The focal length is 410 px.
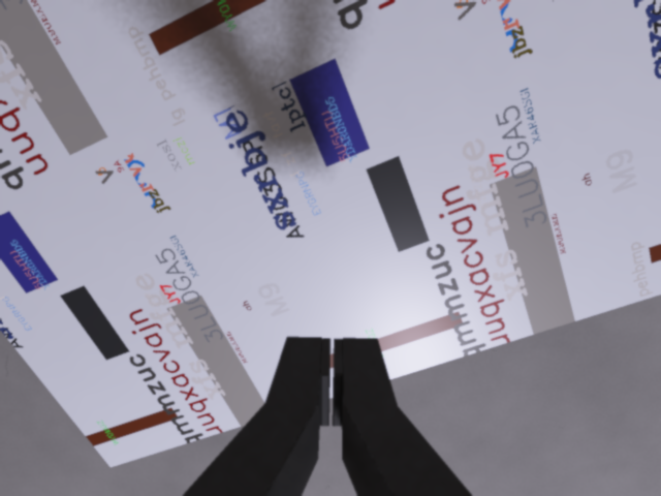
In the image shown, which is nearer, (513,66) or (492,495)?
(513,66)

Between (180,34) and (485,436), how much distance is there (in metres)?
0.221

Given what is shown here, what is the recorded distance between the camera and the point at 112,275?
18.1 cm

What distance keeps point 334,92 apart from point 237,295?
0.094 metres

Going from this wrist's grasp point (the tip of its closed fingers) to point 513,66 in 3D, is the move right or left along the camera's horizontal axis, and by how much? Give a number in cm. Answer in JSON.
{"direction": "right", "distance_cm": 6.4}

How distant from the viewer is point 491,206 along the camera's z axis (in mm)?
163

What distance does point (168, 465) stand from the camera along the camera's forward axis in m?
0.221

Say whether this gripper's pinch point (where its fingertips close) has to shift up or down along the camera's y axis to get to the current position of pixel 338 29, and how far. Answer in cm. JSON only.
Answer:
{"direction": "up", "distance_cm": 10.7}

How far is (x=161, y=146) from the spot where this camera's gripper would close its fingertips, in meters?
0.107

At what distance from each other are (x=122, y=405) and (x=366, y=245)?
0.484 feet

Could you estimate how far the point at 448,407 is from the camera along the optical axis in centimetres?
20.0

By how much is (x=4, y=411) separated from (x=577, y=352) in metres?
0.282

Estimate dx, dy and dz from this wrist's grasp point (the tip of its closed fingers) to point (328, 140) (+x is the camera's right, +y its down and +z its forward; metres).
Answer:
(-0.001, -0.073, 0.042)

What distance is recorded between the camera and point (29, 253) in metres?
0.179

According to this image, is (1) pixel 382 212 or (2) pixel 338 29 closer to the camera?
(2) pixel 338 29

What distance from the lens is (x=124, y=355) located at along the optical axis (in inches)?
7.72

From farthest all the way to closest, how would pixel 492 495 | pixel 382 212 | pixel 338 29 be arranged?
pixel 492 495
pixel 382 212
pixel 338 29

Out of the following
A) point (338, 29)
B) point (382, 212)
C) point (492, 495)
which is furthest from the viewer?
point (492, 495)

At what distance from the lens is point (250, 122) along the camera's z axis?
15.6cm

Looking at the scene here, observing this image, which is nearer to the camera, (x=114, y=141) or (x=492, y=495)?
(x=114, y=141)

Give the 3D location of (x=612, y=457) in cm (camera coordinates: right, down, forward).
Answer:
(14.1, 10.5, 20.7)

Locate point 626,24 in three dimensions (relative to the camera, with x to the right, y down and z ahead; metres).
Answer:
(0.100, -0.075, 0.139)

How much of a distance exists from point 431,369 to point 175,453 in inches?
5.54

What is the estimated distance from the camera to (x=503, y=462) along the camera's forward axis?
21.1 cm

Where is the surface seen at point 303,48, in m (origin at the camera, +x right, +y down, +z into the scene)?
(-0.010, -0.070, 0.146)

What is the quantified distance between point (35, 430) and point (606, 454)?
292 millimetres

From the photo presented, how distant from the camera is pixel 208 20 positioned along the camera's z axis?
0.472ft
